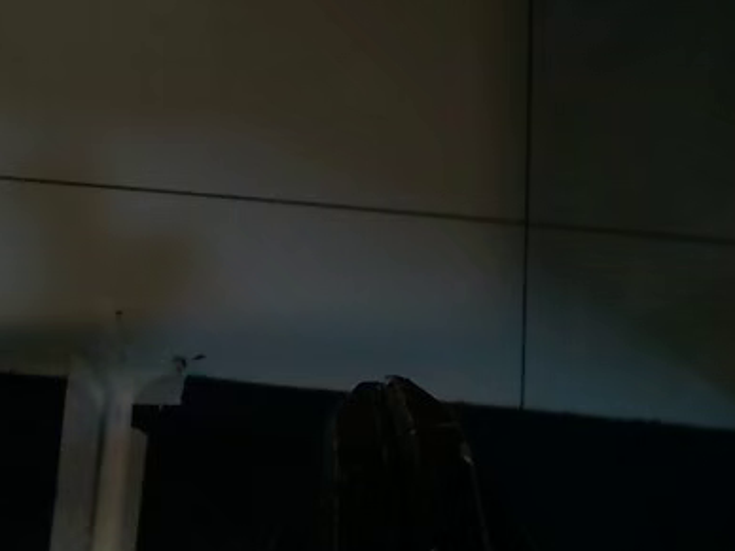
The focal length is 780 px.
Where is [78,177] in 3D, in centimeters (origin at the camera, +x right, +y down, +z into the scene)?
(-27.2, -9.2, 71.0)

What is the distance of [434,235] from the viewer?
0.72m

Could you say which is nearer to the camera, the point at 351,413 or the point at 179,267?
the point at 351,413

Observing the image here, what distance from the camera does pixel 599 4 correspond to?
0.82 meters

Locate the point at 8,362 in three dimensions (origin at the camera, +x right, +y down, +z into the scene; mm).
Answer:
(-312, 76, 644)

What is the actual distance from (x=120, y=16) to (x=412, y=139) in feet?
1.07

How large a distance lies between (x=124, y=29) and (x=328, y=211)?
0.951ft

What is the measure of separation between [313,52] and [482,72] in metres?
0.17

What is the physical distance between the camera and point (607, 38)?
81.2cm

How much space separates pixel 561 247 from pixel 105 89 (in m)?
0.47

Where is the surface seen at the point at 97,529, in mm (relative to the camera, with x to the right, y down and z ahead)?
(-224, 211, 612)

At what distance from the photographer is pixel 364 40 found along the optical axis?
2.598 ft

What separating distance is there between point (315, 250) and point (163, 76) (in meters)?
0.24

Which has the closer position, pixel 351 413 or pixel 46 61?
pixel 351 413

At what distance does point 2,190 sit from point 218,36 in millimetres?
263

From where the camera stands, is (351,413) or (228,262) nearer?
(351,413)

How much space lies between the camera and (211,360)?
25.91 inches

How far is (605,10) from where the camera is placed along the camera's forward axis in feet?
2.69

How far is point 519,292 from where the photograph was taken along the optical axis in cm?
70.6

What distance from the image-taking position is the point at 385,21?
79.9 centimetres

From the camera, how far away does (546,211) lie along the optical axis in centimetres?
73.9
